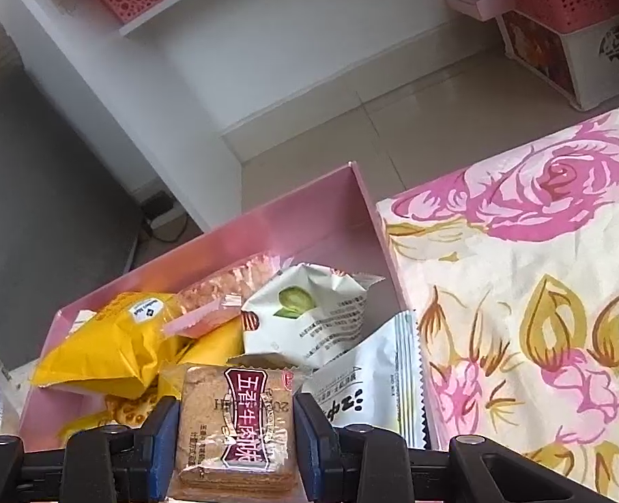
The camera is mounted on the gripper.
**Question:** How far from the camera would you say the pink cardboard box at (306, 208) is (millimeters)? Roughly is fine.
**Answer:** about 324 mm

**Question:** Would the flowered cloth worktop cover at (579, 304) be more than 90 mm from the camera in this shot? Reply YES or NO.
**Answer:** YES

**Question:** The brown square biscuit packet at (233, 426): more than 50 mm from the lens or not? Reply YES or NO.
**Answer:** YES

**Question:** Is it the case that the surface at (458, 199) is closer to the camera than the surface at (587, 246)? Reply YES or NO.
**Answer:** NO

